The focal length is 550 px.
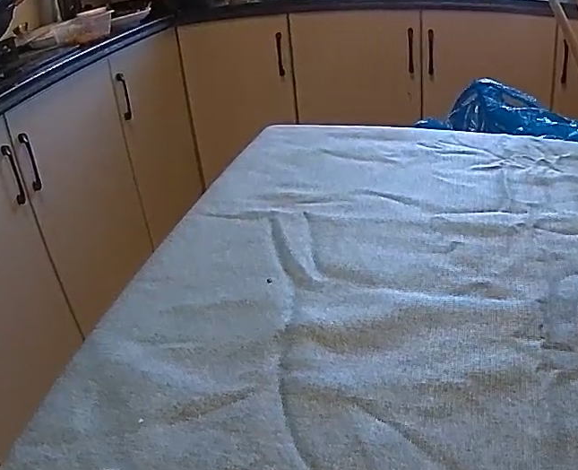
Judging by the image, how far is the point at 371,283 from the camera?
1.275 feet

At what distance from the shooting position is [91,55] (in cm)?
122.6

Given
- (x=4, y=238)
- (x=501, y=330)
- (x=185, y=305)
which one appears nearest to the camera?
(x=501, y=330)

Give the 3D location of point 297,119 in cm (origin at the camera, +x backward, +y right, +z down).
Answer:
(-163.9, 1.8, -34.6)

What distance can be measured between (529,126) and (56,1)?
1.522 m

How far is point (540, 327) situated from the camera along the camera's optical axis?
0.328 m

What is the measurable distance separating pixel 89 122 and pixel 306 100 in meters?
0.642

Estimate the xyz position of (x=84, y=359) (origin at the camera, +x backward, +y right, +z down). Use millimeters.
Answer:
(-351, -141, 79)

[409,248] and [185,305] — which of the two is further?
[409,248]

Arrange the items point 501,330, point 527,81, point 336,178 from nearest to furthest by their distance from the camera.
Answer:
point 501,330, point 336,178, point 527,81

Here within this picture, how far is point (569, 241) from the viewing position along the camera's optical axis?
0.411 m

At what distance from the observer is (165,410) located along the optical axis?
305 millimetres

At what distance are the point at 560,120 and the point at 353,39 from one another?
0.769 metres

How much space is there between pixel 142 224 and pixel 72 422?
4.099ft

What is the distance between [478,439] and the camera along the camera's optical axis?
26.2 cm

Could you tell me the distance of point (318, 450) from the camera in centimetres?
26.9

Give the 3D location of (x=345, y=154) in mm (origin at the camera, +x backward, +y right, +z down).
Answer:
(-593, 59, -87)

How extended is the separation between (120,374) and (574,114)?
1437 mm

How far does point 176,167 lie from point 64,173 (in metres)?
0.538

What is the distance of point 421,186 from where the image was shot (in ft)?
1.688

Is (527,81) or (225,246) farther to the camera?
(527,81)

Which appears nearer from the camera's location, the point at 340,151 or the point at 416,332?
the point at 416,332

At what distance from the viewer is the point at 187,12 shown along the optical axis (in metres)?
1.575
